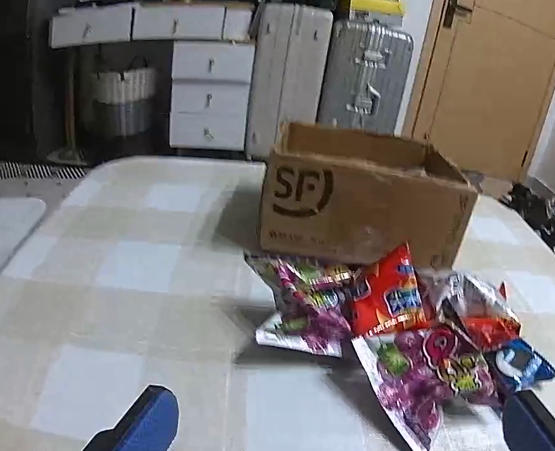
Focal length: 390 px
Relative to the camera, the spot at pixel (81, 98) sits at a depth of 1.93 metres.
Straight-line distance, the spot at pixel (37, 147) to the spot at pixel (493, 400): 2.39 metres.
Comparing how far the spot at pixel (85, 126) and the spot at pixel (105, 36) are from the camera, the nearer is the spot at pixel (105, 36).
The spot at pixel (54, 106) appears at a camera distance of 1.82 metres.
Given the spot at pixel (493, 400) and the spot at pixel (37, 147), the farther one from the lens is the spot at pixel (37, 147).
